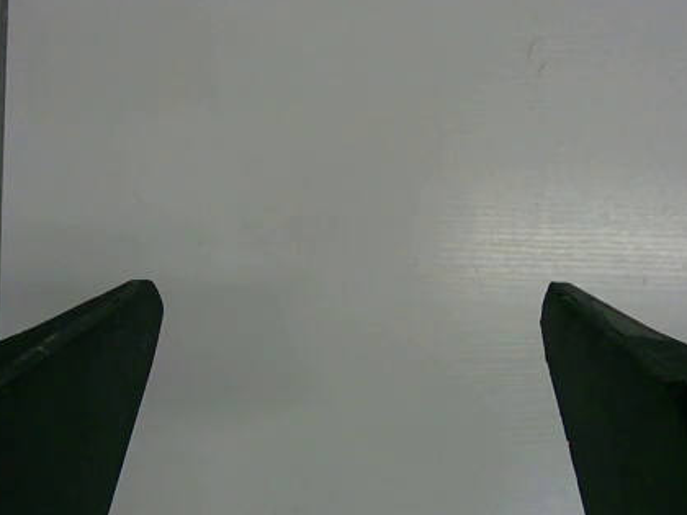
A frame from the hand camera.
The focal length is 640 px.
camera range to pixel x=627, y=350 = 100 mm
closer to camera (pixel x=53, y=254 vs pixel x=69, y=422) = Pixel x=69, y=422
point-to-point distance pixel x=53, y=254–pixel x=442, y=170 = 259 mm
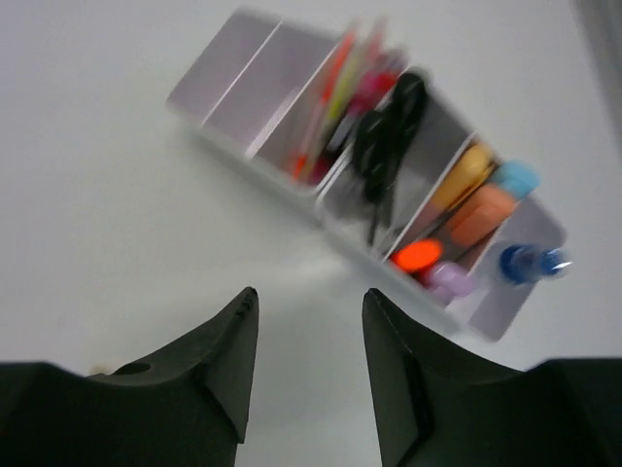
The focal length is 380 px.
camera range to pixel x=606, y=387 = 33 mm
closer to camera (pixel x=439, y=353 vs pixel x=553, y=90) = Pixel x=439, y=353
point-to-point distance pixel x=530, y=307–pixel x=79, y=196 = 408 mm
